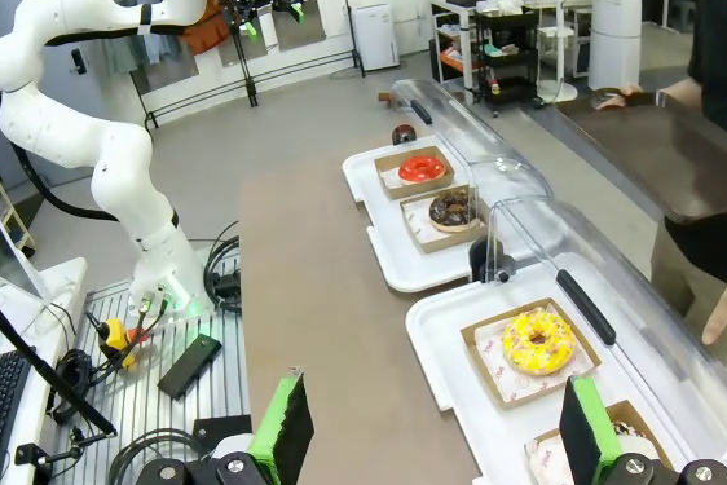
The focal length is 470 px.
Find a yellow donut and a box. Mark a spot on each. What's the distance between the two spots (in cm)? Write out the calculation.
Yellow donut: at (537, 339), depth ≈ 60.6 cm
Box: at (586, 361), depth ≈ 56.8 cm
Gap in the image plane ≈ 6.3 cm
Depth gap = 60.6 − 56.8 = 3.8 cm
Straight-line distance = √(gap in the image plane² + depth gap²) = √(6.3² + 3.8²) = 7.4 cm
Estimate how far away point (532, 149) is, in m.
2.617
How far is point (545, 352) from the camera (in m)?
0.568
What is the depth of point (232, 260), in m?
1.038
